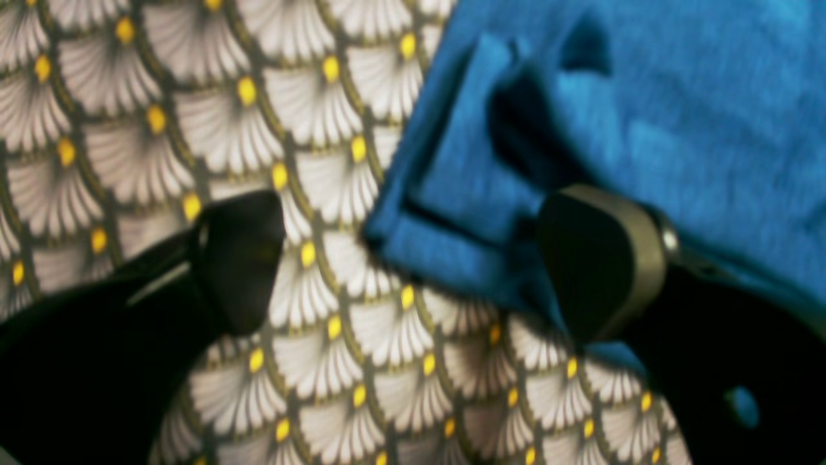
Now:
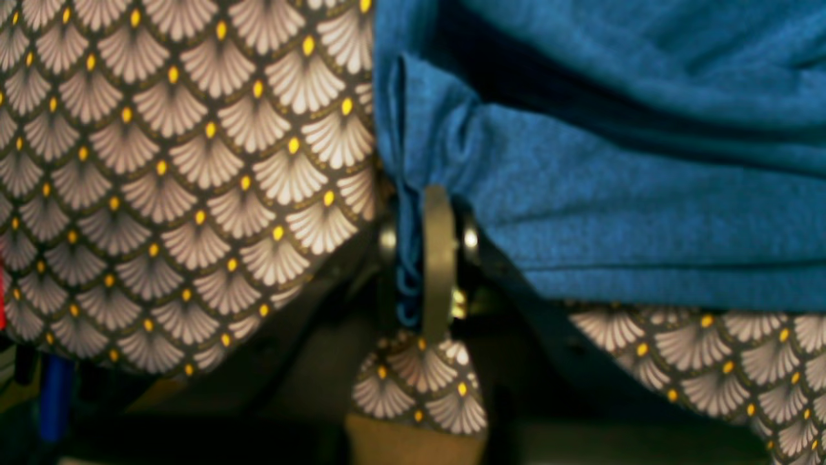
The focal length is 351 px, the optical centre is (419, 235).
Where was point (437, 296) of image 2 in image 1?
moved
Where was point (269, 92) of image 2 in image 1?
[118, 246]
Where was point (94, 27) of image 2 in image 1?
out of view
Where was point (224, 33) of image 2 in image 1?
[72, 158]
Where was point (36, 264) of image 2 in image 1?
out of view
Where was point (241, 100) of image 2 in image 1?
[71, 246]
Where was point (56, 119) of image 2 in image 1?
out of view
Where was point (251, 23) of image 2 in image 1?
[117, 158]
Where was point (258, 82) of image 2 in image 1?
[105, 231]
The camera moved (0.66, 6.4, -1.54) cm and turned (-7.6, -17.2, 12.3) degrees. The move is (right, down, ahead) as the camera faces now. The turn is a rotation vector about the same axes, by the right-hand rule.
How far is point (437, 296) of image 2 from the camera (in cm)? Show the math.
In image 1: it moved, so can't triangulate
Depth by eye: about 9.5 cm
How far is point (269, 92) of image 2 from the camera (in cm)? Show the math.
In image 1: (118, 246)
Lens distortion: small
Without the rotation = (118, 246) rotated by (7.6, 17.2, -12.3) degrees = (270, 244)
Parallax in y = 244 - 92 = 152 px
Pixels from centre = 244 - 235 = 9 px
Depth = (focal length * move down - pixels from centre * move ahead) / parallax = (351 * 6.4 - 9 * (-1.54)) / 152 = (2246.4 - (-13.86)) / 152 = 2260.26 / 152 = 14.9 cm
